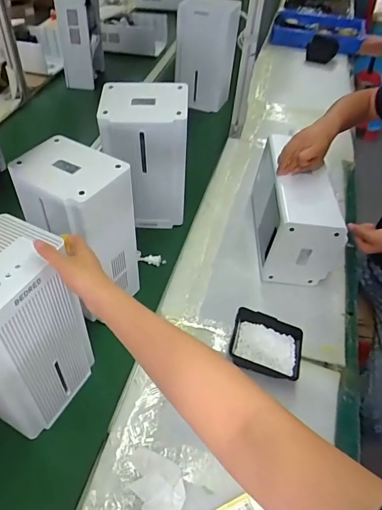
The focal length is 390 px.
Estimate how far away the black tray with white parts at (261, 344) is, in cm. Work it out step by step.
Edge pixels: (231, 335), (301, 356)
Real size ≈ 14.8 cm
Apparent size = sqrt((301 - 231)^2 + (356 - 335)^2) = 73 px
Distance from the camera = focal length * real size / apparent size = 390 * 14.8 / 73 = 79.1 cm
